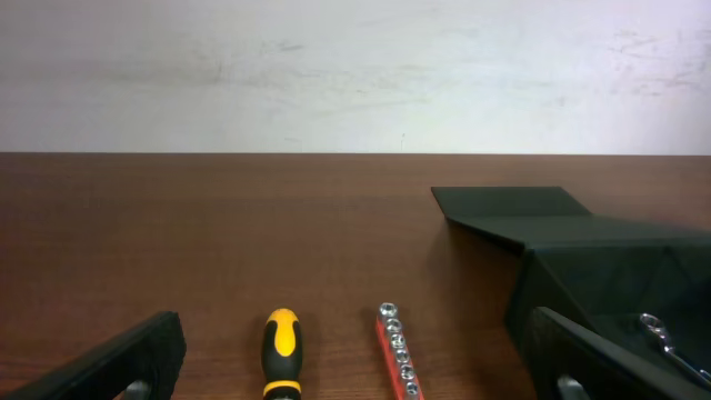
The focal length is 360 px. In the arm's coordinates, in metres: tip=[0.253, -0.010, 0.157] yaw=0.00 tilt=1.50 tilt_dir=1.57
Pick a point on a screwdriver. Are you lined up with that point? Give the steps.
Screwdriver: at (282, 348)
Going straight down, the gripper lands: below the image
Offset right in the image ≈ -0.045 m
Offset up in the image ≈ 0.100 m
Image right, in the arm's axes = (cos(yaw), sin(yaw)) = (cos(0.00), sin(0.00)) = (1.000, 0.000)
Image up, in the arm's axes = (-sin(yaw), cos(yaw)) = (0.000, 1.000)
Move = offset right · image right + offset up · image up = -0.045 · (1.000, 0.000) + 0.100 · (0.000, 1.000) = (-0.045, 0.100) m
Target = tip + move = (0.253, -0.010) + (-0.045, 0.100) = (0.208, 0.090) m
Distance to move = √((-0.045)² + 0.100²) = 0.110 m
Lined up (within 0.02 m)? 0.110 ≥ 0.02, so no
